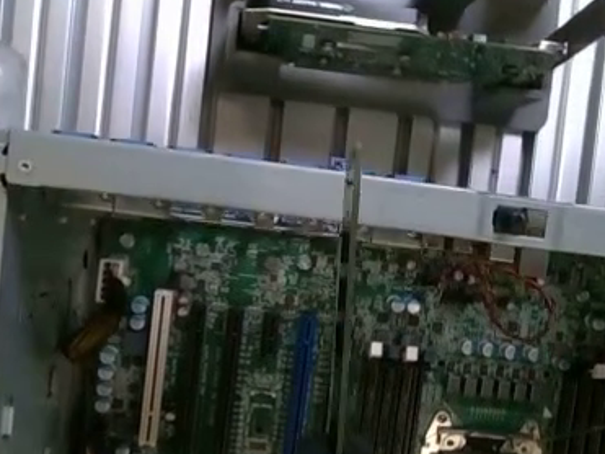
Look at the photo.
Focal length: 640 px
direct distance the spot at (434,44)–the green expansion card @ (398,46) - 1.8 cm
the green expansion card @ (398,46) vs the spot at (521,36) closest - the green expansion card @ (398,46)
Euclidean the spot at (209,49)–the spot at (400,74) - 11.2 cm
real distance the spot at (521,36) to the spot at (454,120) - 6.4 cm
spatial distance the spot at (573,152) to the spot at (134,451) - 32.5 cm
